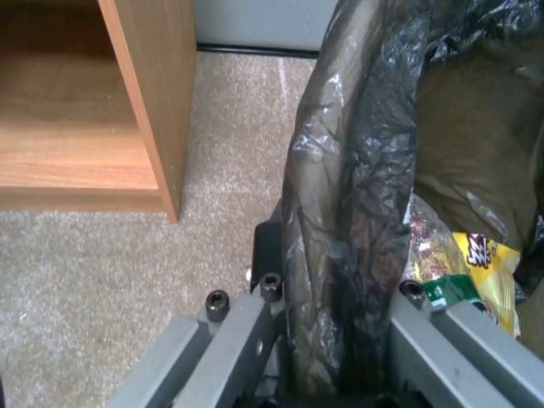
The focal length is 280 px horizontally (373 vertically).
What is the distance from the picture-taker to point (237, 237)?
18.19 inches

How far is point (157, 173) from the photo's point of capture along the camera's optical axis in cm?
37.1

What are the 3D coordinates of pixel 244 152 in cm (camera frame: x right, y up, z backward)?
(-5.2, 7.7, -53.5)

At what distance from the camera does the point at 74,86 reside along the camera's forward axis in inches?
18.17

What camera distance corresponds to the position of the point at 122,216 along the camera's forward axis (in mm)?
456

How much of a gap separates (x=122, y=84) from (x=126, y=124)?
0.074 meters

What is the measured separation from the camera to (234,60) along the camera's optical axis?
0.637 metres

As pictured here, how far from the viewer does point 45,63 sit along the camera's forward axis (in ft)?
1.562

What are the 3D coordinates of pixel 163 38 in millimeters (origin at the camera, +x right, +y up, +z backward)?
(-142, 164, -361)

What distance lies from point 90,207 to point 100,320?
142mm

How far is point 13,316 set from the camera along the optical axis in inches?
14.97

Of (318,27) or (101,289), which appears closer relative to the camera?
(101,289)

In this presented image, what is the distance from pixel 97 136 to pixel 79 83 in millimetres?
103

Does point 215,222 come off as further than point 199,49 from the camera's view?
No

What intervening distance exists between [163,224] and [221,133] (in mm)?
177

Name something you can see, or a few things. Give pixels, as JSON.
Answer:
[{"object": "dark liner", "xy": [351, 187]}, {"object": "yellow wrapper", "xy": [490, 263]}]

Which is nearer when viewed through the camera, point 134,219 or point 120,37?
point 120,37

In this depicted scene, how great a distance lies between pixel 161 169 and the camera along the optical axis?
366 mm
